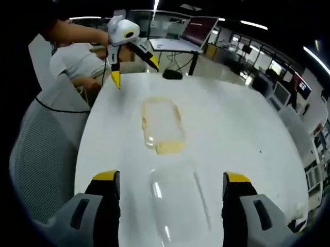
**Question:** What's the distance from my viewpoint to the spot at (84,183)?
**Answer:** 0.164 meters

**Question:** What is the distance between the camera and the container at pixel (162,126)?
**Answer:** 0.304 meters

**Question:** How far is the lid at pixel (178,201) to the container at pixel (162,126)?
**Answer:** 0.197 meters

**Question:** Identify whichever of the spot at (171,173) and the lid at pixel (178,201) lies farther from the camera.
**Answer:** The spot at (171,173)

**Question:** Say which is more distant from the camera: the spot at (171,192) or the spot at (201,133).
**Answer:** The spot at (201,133)

